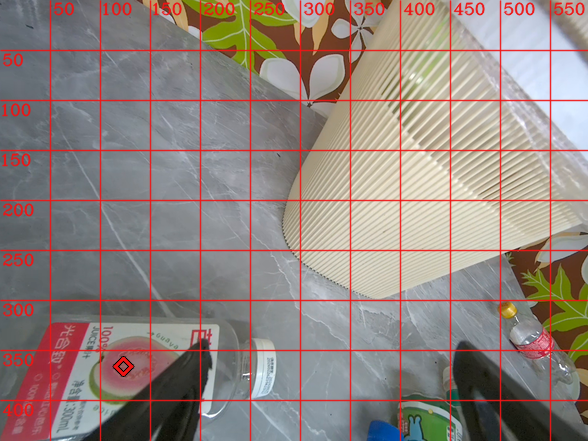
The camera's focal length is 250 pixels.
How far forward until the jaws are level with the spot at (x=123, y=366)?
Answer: 3.1 cm.
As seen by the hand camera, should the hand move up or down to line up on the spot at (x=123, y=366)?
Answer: Down.
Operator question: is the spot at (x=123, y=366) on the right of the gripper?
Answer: Nope.
